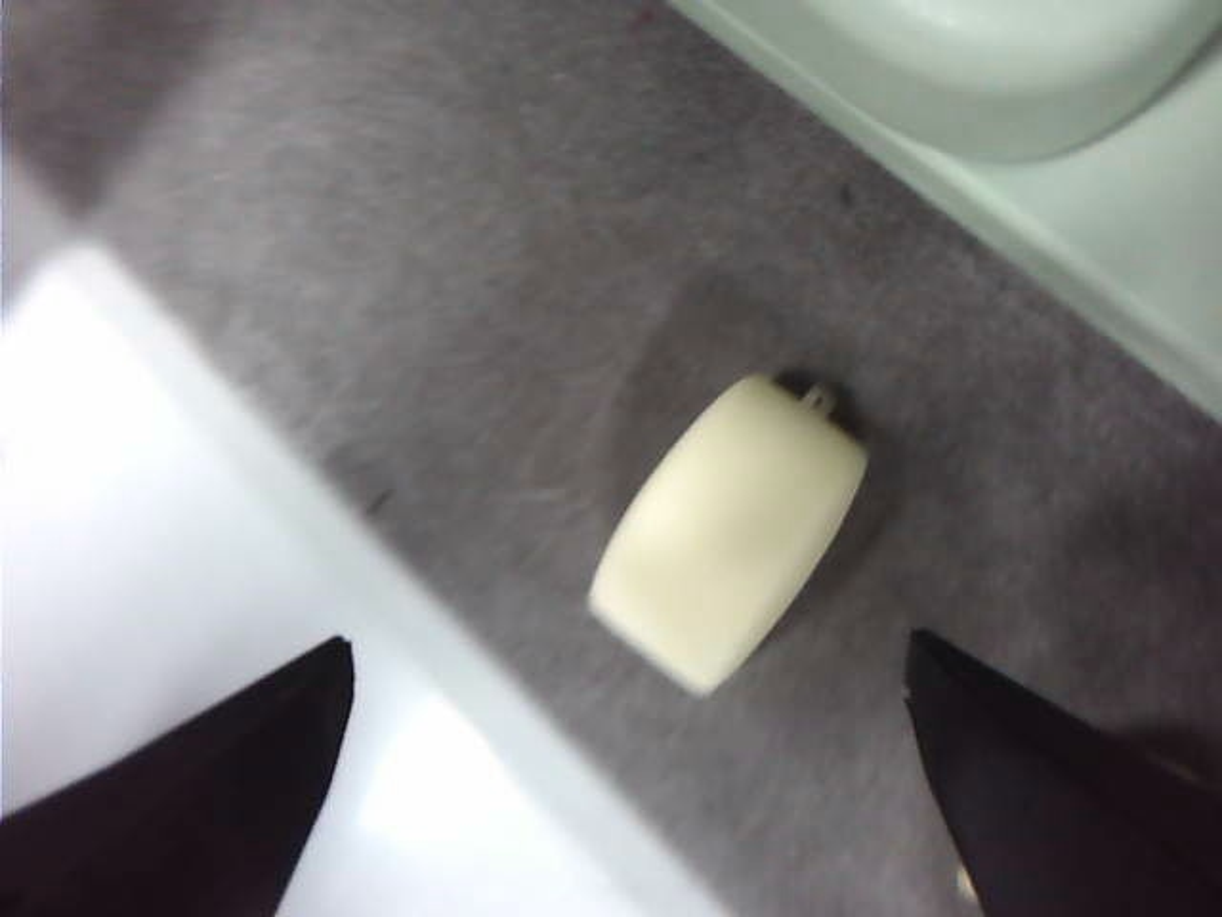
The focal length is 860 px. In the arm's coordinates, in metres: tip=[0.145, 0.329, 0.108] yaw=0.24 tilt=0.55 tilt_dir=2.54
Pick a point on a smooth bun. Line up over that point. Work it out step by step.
Smooth bun: at (726, 530)
Spot straight below the gripper: (714, 621)
Offset right in the picture ≈ 0.002 m
Offset up in the picture ≈ 0.017 m
Picture right, in the arm's axes = (cos(yaw), sin(yaw)) = (cos(0.24), sin(0.24)) = (0.971, 0.238)
Picture up, in the arm's axes = (-sin(yaw), cos(yaw)) = (-0.238, 0.971)
Move = offset right · picture right + offset up · picture up = 0.002 · (0.971, 0.238) + 0.017 · (-0.238, 0.971) = (-0.002, 0.017) m
Goal = tip + move = (0.145, 0.329) + (-0.002, 0.017) = (0.143, 0.346) m
Length of the move = √((-0.002)² + 0.017²) = 0.017 m
Lined up before moving (within 0.02 m)? 0.017 < 0.02, so yes
